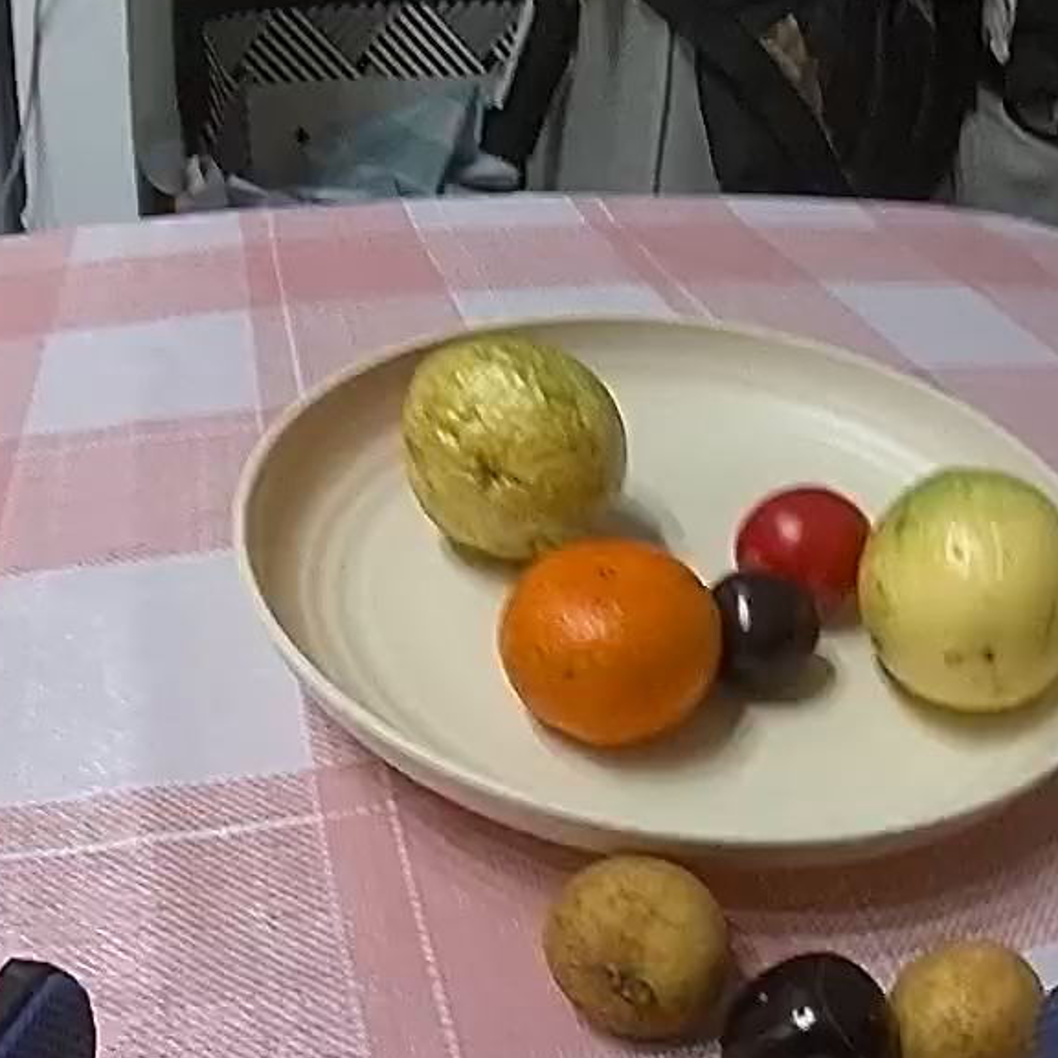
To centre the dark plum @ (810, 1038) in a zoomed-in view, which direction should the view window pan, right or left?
Right

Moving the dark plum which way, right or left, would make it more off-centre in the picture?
Right

